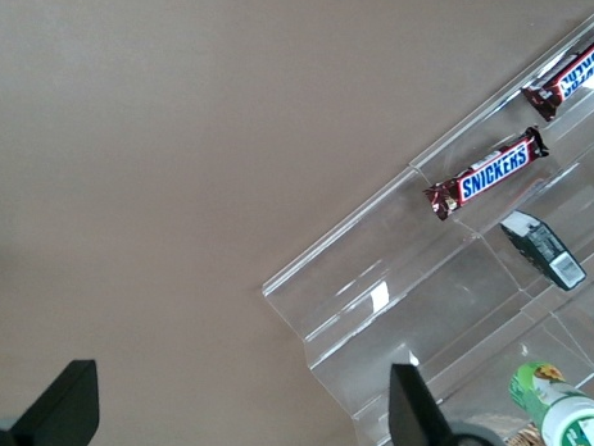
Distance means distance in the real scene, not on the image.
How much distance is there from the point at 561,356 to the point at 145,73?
57.3 cm

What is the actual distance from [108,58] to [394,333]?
0.468 meters

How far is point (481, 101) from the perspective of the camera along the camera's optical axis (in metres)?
0.585

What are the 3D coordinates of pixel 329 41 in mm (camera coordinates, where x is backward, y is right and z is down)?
(-567, 37, -206)

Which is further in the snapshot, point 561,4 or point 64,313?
point 64,313

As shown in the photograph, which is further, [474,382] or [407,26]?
[474,382]

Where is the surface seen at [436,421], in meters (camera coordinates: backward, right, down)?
(-0.111, 0.029, 0.042)

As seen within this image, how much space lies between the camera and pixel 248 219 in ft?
1.992

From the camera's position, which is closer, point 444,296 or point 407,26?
point 407,26

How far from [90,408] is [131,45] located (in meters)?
0.514

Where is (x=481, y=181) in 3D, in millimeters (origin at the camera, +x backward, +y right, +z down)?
(-533, 192, -44)

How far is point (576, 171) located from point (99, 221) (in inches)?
22.09

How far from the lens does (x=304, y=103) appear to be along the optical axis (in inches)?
22.88

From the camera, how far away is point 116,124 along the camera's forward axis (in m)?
0.584

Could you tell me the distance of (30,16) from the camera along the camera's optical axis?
1.834 ft

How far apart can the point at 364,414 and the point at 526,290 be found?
238mm

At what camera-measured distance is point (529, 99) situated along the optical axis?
0.547 metres

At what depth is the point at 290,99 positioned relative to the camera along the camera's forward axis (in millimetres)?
580

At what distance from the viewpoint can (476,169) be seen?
20.81 inches

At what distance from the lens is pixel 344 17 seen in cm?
56.2
